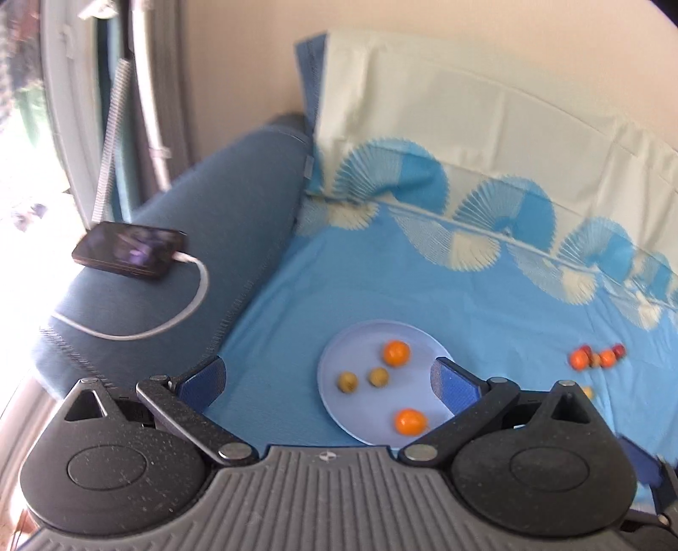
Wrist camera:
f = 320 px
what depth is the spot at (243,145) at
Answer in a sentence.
That's 0.595 meters.

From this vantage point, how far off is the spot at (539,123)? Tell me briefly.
Somewhere near 0.515 meters.

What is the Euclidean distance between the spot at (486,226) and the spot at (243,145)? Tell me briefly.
Approximately 0.574 meters.

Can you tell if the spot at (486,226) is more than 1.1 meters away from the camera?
nope

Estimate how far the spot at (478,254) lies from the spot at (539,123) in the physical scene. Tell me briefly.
Just about 0.341 meters.

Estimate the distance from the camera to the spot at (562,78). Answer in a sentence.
I'd estimate 0.442 meters.

